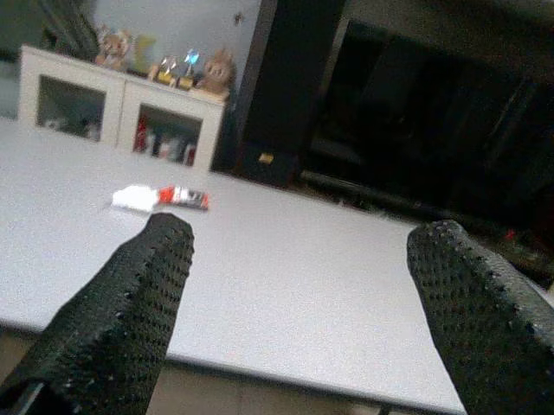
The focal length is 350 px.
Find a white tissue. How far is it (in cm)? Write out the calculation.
Pixel: (137, 198)
Endpoints: (114, 193), (157, 201)
Span in the image = √((157 − 114)² + (201 − 193)²) = 44 px
Actual span ≈ 6.5 cm
Distance = focal length × actual span ÷ span in the image = 350 × 6.5 ÷ 44 = 51.7 cm
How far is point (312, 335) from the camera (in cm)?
37.2
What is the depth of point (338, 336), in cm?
38.2
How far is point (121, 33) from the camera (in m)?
1.408
